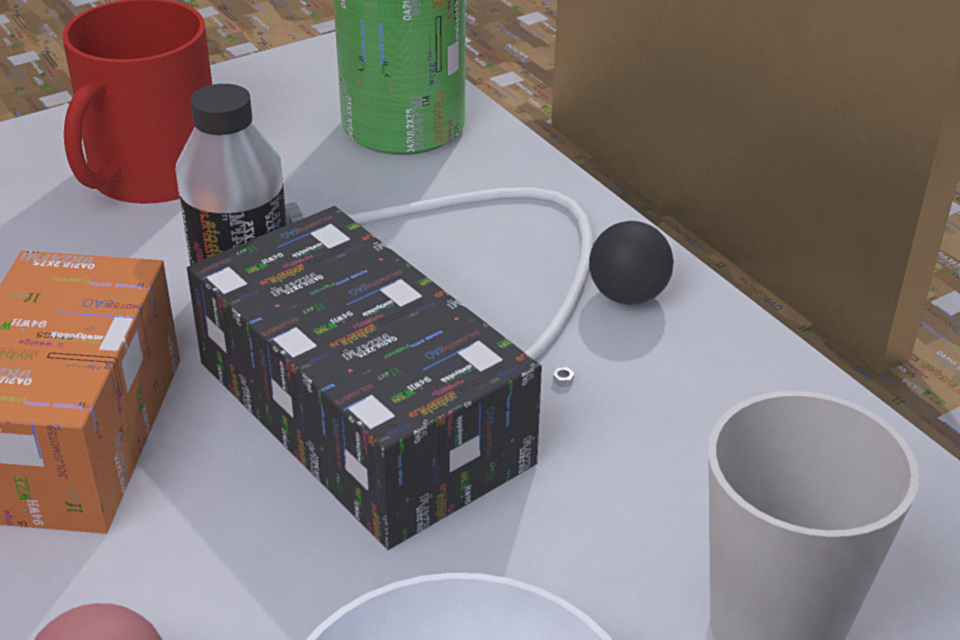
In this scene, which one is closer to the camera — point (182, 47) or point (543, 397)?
point (543, 397)

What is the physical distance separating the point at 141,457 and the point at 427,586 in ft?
0.634

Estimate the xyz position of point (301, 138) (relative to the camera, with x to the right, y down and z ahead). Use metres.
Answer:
(-0.118, -0.120, 0.909)

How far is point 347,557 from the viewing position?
0.623 metres

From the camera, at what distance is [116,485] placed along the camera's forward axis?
640 mm

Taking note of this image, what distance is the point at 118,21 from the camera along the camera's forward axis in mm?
853

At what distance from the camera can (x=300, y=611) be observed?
1.963 feet

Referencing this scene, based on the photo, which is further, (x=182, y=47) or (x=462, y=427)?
(x=182, y=47)

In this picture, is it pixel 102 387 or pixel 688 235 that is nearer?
pixel 102 387

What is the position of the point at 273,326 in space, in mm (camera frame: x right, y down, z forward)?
(-98, 3, 650)

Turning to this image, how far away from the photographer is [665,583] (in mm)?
612

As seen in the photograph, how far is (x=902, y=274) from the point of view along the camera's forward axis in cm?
167.8

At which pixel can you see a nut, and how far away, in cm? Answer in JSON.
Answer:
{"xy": [563, 373], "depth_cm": 72.1}

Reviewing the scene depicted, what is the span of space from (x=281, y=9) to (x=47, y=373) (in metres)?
2.081

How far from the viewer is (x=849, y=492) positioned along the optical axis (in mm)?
570

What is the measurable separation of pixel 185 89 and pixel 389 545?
334 millimetres

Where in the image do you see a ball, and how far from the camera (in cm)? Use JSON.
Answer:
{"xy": [631, 262], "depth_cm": 73.9}

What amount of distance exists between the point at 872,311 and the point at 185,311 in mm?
1186

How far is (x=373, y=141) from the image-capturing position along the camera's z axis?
885 mm
